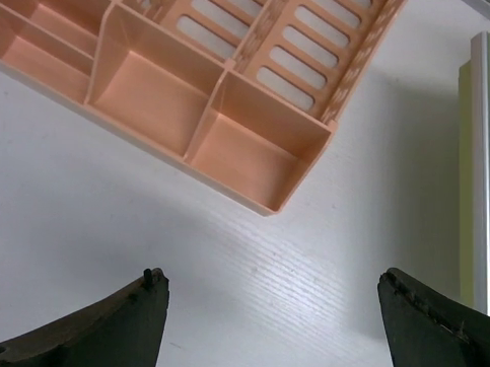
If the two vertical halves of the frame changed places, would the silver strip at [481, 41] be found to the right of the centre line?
No.
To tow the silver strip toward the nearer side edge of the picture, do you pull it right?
Yes.
